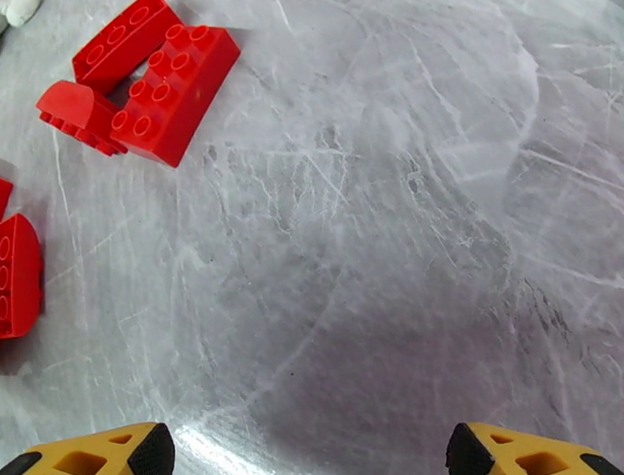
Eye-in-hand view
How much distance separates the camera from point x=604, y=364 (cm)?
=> Approximately 10.0 cm
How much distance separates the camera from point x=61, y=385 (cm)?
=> Approximately 15.3 cm
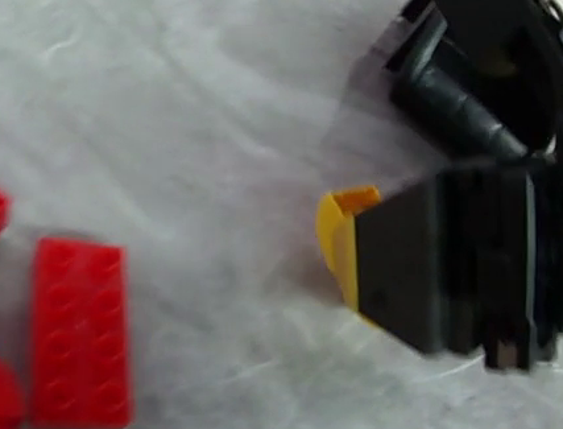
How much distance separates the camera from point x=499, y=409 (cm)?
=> Approximately 27.1 cm
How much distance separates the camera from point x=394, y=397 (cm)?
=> Approximately 24.1 cm
